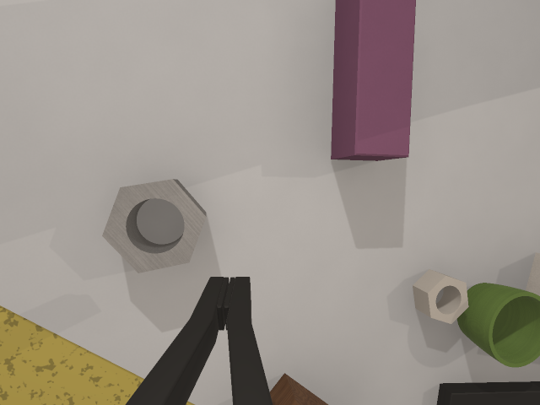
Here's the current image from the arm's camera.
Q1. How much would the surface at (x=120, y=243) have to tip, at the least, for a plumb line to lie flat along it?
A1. 90°

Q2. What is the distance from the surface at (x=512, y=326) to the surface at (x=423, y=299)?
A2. 3 inches

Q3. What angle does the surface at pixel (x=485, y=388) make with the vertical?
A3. 1°

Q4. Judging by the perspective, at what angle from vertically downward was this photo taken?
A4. 12°

